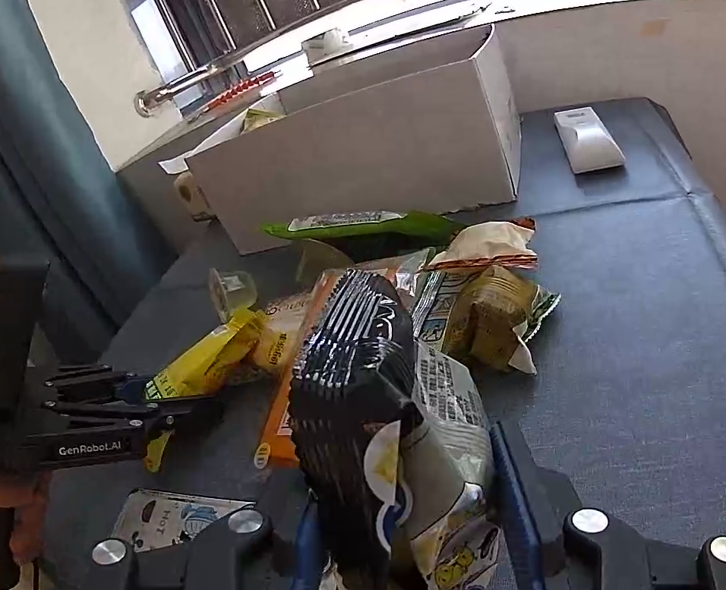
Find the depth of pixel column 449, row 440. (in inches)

Maybe 3.5 inches.

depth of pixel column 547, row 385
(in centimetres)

20.8 centimetres or so.

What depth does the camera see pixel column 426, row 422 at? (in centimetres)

Looks like 8.9 centimetres.

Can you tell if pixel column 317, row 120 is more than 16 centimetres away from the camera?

Yes

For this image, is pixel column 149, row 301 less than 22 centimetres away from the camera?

No

